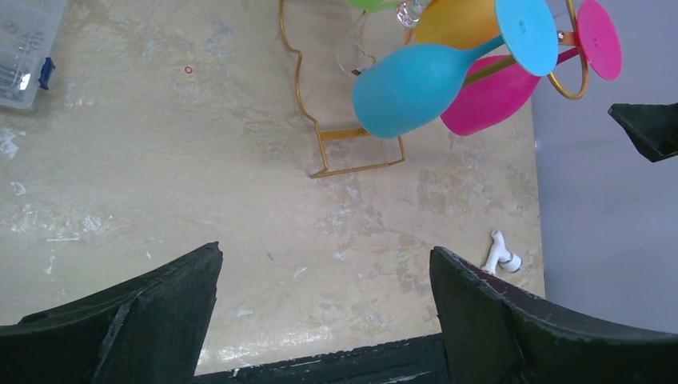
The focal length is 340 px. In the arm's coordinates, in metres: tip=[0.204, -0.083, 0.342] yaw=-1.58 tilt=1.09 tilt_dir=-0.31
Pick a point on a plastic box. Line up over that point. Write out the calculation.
Plastic box: pixel (31, 18)
Spot straight below the gripper: (203, 250)
Error right in the picture ≈ -0.186 m
Error up in the picture ≈ 0.233 m
Picture right, in the arm's axes = (cos(yaw), sin(yaw)) = (cos(-1.58), sin(-1.58)) = (-0.009, -1.000)
Picture up, in the arm's axes = (-sin(yaw), cos(yaw)) = (1.000, -0.009)
Move = error right × picture right + error up × picture up = -0.186 × (-0.009, -1.000) + 0.233 × (1.000, -0.009) = (0.235, 0.184) m
Target = tip + move = (0.204, -0.083) + (0.235, 0.184) = (0.439, 0.101) m
Length of the move = √(0.235² + 0.184²) = 0.298 m
Lined up before the move (within 0.02 m)? 0.298 ≥ 0.02, so no
